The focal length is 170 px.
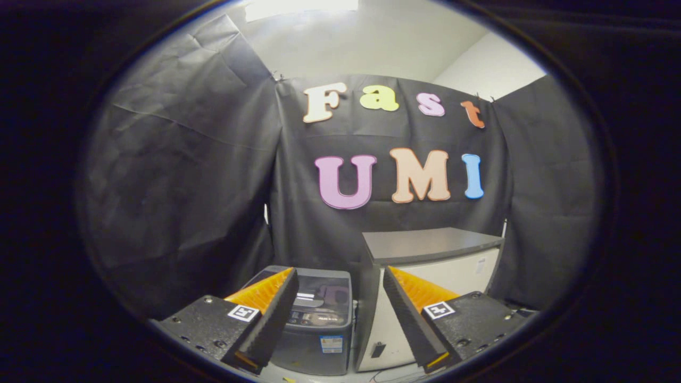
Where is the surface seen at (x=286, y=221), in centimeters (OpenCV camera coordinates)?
(-28.1, 12.7, 79.8)

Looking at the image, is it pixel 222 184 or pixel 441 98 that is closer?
pixel 222 184

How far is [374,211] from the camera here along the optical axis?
0.786m

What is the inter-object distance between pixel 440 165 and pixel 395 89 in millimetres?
574

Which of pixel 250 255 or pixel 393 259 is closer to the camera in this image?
pixel 393 259

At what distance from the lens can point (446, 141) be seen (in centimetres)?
75.8

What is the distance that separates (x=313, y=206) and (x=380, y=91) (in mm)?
824

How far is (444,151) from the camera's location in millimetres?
750

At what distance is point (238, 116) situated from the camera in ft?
1.772

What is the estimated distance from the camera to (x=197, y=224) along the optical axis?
35.4cm

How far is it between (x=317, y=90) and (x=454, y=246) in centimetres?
108.3

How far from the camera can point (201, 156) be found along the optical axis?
1.276 ft

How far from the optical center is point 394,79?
2.618ft

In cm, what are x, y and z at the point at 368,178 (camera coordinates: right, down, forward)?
(10.7, -10.5, 78.9)

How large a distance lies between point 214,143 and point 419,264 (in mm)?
696

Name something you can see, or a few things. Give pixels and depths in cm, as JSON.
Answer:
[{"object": "white cabinet", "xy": [445, 274], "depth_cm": 28.4}, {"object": "small dark-grey washing machine", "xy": [318, 314], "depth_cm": 35.4}]

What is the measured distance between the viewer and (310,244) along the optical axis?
2.667 feet

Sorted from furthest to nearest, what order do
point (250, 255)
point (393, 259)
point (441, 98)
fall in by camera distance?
point (441, 98) → point (250, 255) → point (393, 259)
